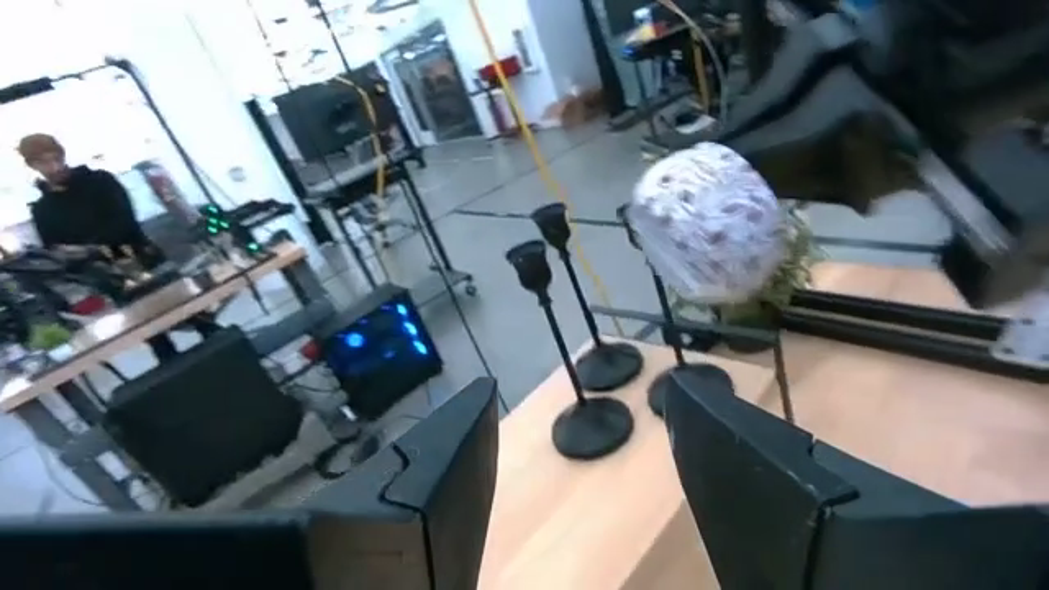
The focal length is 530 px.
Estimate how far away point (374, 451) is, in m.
2.265
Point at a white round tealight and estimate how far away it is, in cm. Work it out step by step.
Pixel: (705, 213)
Edge pixels: (656, 163), (761, 286)
Size in pixels = √((761 − 656)² + (286 − 163)²) = 162 px
True size ≈ 6.2 cm
Distance from the camera = focal length × true size ÷ size in pixels = 530 × 6.2 ÷ 162 = 20.3 cm
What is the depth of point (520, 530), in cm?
37.7
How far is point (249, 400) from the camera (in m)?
2.220
